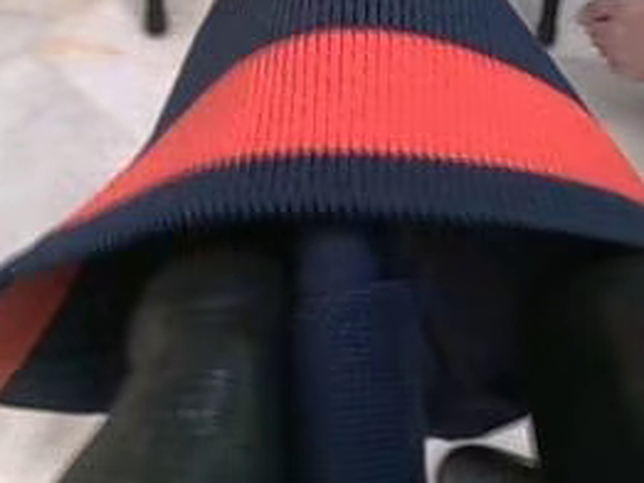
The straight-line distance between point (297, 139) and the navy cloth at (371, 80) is 1.0 centimeters.
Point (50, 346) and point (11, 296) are 0.9 centimeters apart.
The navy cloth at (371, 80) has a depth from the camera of 8.4 centimeters.
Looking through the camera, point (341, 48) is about 8.8 centimeters away.
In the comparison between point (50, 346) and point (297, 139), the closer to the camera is point (297, 139).
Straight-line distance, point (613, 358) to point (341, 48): 3.6 centimeters.
